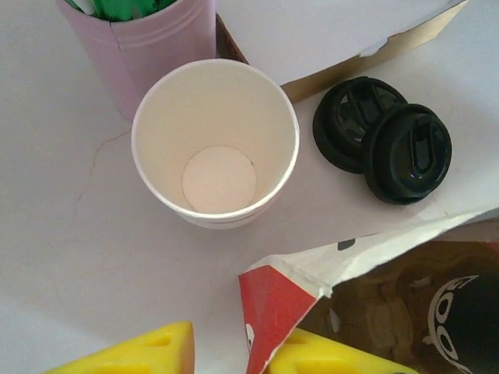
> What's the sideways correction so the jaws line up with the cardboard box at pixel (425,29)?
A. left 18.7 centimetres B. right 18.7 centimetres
B. right 18.7 centimetres
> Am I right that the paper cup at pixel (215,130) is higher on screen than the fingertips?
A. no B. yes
B. yes
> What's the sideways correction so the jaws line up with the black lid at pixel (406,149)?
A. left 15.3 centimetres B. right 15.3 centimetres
B. right 15.3 centimetres
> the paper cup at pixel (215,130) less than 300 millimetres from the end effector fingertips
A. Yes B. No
A. Yes
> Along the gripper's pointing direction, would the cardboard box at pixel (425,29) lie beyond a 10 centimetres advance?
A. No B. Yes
B. Yes
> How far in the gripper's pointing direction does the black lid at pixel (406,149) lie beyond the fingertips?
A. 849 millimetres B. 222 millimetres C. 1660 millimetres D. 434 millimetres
B. 222 millimetres
